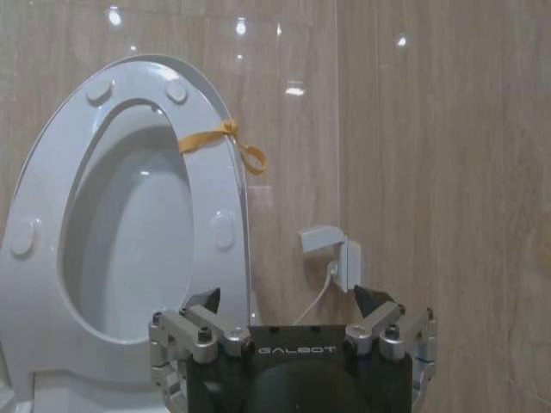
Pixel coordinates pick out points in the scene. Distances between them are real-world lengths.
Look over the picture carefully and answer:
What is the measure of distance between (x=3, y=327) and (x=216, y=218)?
0.331 metres

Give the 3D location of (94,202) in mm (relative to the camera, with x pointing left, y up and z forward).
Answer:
(322, 10, 483)

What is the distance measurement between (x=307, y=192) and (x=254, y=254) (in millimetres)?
212

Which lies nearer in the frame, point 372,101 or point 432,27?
point 432,27

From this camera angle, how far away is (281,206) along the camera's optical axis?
0.840m

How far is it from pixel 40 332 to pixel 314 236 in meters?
0.554

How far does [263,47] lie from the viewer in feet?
2.835

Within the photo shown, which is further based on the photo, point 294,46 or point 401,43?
point 294,46

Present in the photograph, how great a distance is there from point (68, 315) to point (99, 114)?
0.248m

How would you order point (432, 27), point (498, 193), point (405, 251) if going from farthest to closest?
point (405, 251)
point (432, 27)
point (498, 193)

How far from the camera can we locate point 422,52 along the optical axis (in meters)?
0.497

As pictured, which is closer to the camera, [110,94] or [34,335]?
[34,335]

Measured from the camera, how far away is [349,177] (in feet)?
2.761

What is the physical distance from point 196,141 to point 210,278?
0.176 m

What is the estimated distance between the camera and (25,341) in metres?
0.413

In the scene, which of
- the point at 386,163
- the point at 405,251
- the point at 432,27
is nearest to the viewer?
the point at 432,27

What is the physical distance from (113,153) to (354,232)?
2.019ft

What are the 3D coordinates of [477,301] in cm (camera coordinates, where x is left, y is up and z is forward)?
(-27.5, -9.5, 38.5)

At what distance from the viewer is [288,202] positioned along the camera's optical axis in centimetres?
84.1

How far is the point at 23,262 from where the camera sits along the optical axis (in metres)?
0.414

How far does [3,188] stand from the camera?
73.9 centimetres

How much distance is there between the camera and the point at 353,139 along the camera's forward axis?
0.817 metres

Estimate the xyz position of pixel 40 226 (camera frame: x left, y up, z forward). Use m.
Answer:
(0.366, -0.019, 0.426)
